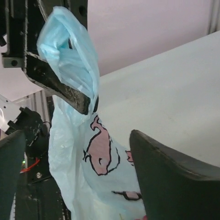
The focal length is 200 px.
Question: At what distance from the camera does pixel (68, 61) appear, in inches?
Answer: 4.7 inches

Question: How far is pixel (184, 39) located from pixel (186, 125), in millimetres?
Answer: 473 millimetres

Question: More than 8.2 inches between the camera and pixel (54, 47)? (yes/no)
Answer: no

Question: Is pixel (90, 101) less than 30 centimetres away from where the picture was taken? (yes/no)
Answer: yes

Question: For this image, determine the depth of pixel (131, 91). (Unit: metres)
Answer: 0.675 metres

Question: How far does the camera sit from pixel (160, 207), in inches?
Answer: 4.0 inches

